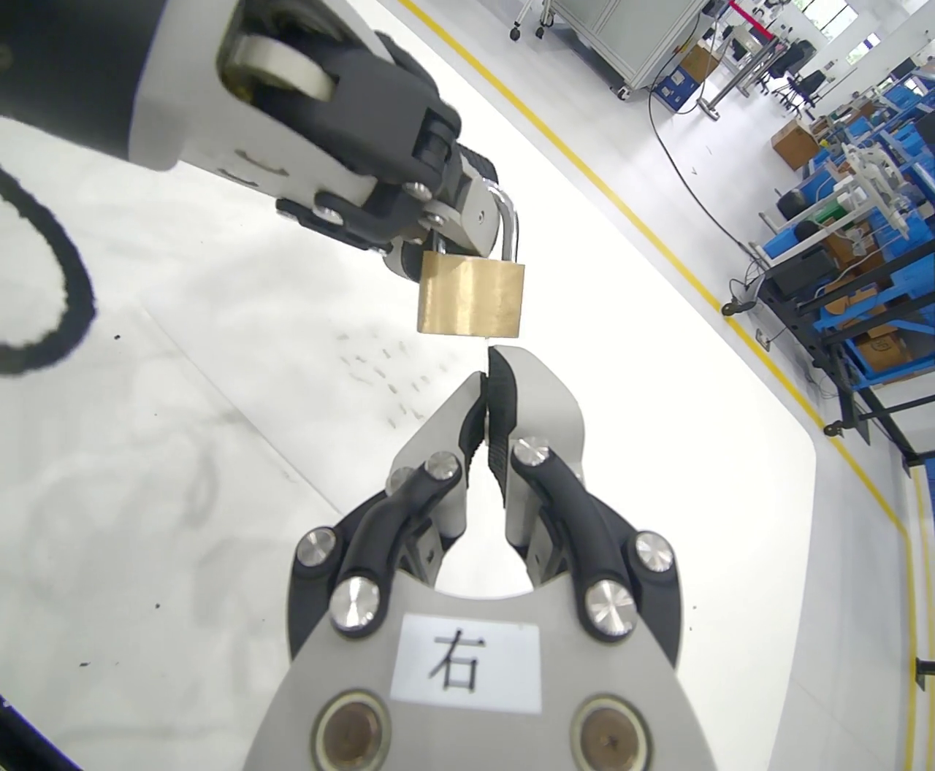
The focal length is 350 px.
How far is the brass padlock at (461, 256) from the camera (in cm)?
14.1
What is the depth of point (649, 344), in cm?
38.3
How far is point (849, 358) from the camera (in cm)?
211.2
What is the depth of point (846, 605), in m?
1.507
